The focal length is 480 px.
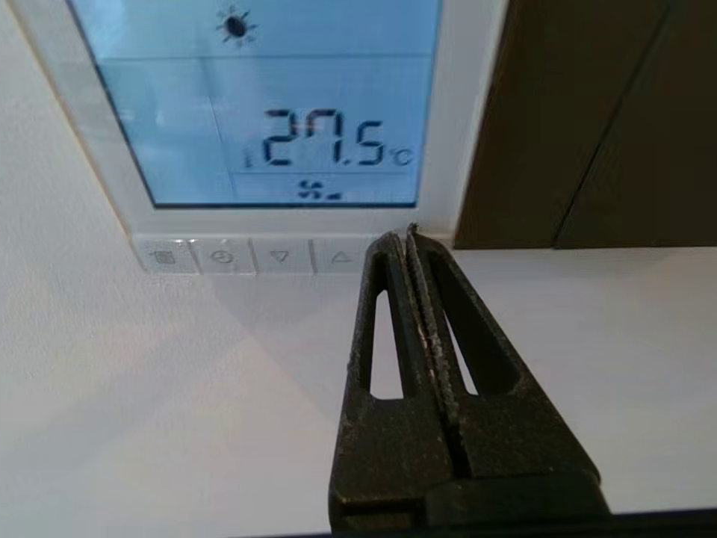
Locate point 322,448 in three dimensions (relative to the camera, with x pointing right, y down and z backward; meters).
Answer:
(-0.022, 0.108, -0.288)

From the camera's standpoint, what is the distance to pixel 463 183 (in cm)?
11.4

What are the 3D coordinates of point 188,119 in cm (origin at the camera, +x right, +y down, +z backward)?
(-3.5, -3.1, -9.9)

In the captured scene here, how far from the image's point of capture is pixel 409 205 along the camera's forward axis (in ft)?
0.387

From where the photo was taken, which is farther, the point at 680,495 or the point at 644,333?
the point at 680,495

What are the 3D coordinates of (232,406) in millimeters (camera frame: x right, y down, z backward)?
(-66, 72, -250)

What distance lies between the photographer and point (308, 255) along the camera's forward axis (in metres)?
0.131

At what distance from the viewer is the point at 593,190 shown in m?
0.126

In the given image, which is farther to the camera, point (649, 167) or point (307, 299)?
point (307, 299)

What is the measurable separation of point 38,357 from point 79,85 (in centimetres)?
17.1

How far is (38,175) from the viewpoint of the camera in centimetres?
13.7

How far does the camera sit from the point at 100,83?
0.092 metres

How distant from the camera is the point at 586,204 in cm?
12.9

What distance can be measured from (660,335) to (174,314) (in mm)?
199

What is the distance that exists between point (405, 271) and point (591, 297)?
0.334ft

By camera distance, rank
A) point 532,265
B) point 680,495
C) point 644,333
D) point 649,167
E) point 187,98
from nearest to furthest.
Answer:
point 187,98 → point 649,167 → point 532,265 → point 644,333 → point 680,495

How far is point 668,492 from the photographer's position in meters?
0.355

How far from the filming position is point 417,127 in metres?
0.102

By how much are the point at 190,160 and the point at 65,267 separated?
0.310 feet

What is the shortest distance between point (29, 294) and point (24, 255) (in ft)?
0.077

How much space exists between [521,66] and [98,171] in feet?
0.312

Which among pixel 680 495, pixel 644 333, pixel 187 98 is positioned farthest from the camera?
pixel 680 495

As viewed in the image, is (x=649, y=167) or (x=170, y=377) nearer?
(x=649, y=167)
